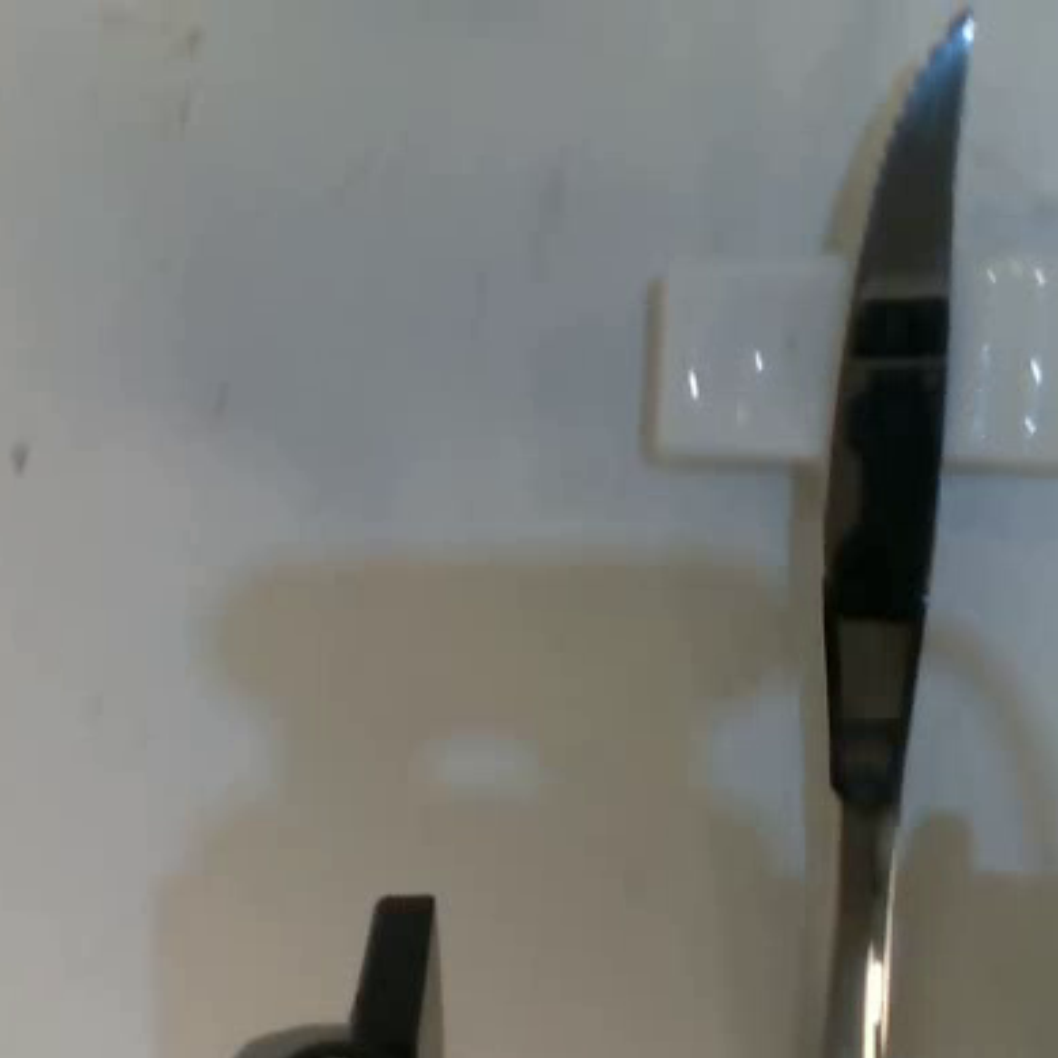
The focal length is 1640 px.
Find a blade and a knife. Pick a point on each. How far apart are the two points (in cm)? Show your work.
Blade: pixel (909, 237), depth ≈ 25.4 cm
Knife: pixel (885, 469), depth ≈ 25.4 cm
Gap in the image plane ≈ 3.6 cm
Depth gap = 25.4 - 25.4 = 0.0 cm
Distance = sqrt(gap in the image plane^2 + depth gap^2) = sqrt(3.6^2 + 0.0^2) = 3.6 cm
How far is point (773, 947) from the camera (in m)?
0.283
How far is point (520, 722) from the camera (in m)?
0.289
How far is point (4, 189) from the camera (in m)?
0.303
